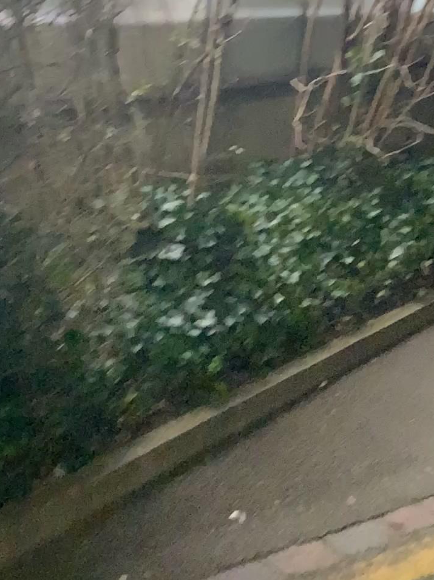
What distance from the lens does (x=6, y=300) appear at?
2.49 metres

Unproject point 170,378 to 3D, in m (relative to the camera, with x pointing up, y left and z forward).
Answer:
(-0.29, 0.16, 3.27)

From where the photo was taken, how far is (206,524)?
2.76m

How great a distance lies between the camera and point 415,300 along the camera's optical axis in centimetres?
442

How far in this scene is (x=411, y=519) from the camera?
2.88 m

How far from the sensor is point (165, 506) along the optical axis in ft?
9.25

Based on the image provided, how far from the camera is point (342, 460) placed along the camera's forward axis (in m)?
3.16

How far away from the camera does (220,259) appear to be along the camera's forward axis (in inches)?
147

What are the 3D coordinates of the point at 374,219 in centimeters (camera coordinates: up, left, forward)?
(34, -76, 467)

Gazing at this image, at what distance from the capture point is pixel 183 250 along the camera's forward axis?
3638 millimetres

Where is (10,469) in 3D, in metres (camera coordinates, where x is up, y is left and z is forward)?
(-0.48, 0.56, 2.67)

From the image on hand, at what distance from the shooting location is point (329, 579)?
258 centimetres
